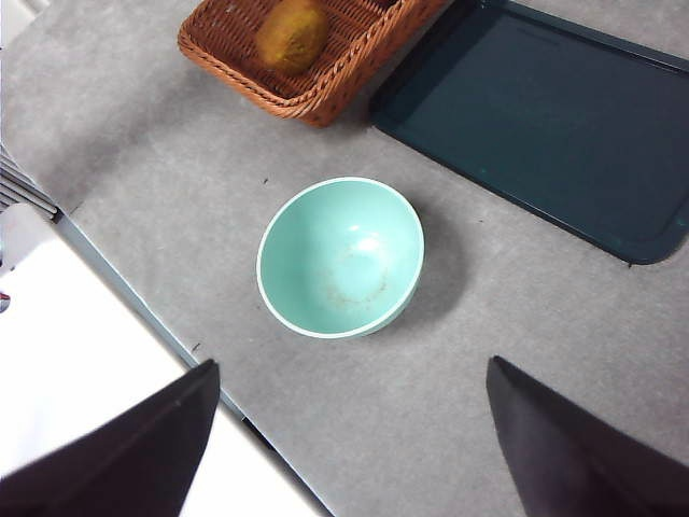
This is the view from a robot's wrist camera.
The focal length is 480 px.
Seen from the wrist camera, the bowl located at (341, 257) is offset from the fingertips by 0.9 cm to the left.
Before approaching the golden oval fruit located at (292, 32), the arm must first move 5.5 cm to the left and 10.2 cm up.
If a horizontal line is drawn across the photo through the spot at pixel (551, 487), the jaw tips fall above it.
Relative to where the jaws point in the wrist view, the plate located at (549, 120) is 3.4 cm up.
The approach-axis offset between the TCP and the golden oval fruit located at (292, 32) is 38.2 cm.
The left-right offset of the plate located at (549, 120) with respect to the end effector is 15.4 cm to the right.
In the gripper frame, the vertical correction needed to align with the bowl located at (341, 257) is 6.9 cm down.
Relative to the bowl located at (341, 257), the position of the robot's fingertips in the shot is lower.
